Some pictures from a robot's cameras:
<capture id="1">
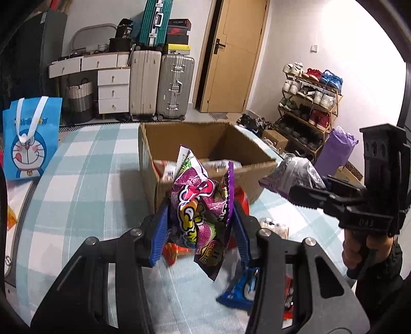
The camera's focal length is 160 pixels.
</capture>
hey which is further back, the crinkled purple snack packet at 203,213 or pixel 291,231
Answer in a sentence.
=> Of the crinkled purple snack packet at 203,213 and pixel 291,231, the one farther from the camera is pixel 291,231.
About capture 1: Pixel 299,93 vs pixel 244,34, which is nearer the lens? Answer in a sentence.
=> From the camera's viewpoint, the closer of pixel 299,93 and pixel 244,34 is pixel 299,93.
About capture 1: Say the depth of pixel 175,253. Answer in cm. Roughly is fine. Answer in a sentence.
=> The camera sees pixel 175,253 at a depth of 23 centimetres.
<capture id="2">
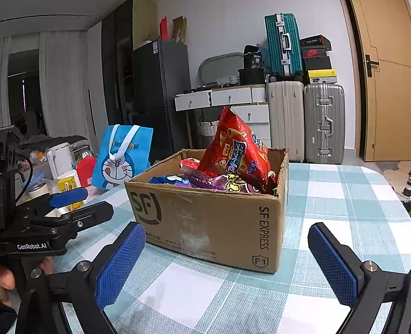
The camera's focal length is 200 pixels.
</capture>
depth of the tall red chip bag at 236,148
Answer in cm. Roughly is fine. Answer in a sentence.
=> The tall red chip bag at 236,148 lies at roughly 24 centimetres from the camera.
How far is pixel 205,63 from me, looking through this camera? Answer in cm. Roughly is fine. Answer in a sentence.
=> The distance between the camera and pixel 205,63 comes out to 237 centimetres.
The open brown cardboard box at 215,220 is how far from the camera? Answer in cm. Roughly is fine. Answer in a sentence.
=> The open brown cardboard box at 215,220 sits 22 centimetres from the camera.
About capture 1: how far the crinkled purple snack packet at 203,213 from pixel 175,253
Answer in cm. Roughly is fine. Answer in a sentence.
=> Measured point to point, the crinkled purple snack packet at 203,213 and pixel 175,253 are 18 centimetres apart.
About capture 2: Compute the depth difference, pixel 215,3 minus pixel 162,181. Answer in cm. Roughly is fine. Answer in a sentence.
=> The front-to-back separation from pixel 162,181 back to pixel 215,3 is 168 centimetres.
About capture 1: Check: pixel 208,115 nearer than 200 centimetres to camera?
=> No
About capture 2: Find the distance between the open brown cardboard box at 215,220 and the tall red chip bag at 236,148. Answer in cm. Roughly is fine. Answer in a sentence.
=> Between the open brown cardboard box at 215,220 and the tall red chip bag at 236,148, the distance is 9 centimetres.
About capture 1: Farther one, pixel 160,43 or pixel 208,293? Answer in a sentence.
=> From the camera's viewpoint, the farther of pixel 160,43 and pixel 208,293 is pixel 160,43.
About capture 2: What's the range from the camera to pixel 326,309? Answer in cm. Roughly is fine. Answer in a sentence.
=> Pixel 326,309 is at a depth of 14 centimetres.
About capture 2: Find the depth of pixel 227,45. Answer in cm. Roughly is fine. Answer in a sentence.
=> The estimated depth of pixel 227,45 from the camera is 215 centimetres.
